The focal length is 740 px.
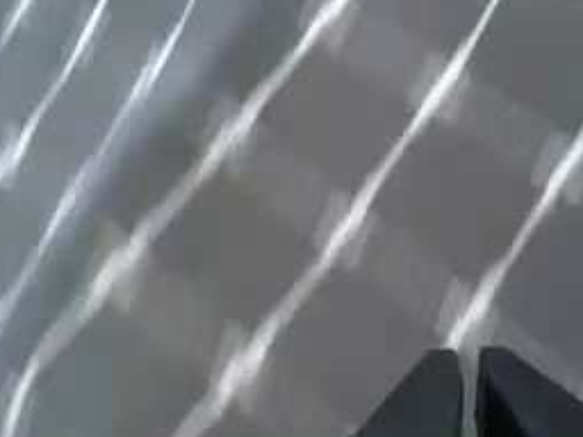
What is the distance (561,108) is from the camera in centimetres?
15.3

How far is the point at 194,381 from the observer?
161 mm

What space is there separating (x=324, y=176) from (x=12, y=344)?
0.271 ft

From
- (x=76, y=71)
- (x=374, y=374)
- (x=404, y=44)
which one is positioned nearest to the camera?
(x=374, y=374)

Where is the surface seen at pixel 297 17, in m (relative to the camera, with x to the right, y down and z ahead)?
(0.002, -0.049, 0.186)

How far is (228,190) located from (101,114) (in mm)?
43

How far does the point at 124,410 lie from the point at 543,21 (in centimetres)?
12.6

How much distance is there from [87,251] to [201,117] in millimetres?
42

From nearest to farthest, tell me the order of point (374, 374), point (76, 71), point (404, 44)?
point (374, 374)
point (404, 44)
point (76, 71)

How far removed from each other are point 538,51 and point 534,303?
0.058 meters

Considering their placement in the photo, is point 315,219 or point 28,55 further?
point 28,55

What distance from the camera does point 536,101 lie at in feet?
0.510

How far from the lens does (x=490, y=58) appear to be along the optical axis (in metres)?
0.163

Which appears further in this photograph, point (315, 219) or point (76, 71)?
point (76, 71)

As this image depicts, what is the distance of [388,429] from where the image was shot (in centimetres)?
7.5

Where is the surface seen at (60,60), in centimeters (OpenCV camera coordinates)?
(-6.0, -4.1, 20.7)

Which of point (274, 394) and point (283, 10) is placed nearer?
point (274, 394)

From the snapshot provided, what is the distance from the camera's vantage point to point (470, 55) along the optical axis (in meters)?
0.165

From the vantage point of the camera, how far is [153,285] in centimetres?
17.3

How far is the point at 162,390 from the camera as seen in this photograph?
0.534 ft

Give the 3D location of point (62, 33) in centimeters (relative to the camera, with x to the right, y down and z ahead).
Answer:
(-6.0, -4.9, 21.1)

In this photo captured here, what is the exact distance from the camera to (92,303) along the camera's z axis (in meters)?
0.177

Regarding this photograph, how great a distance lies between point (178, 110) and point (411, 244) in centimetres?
7.0
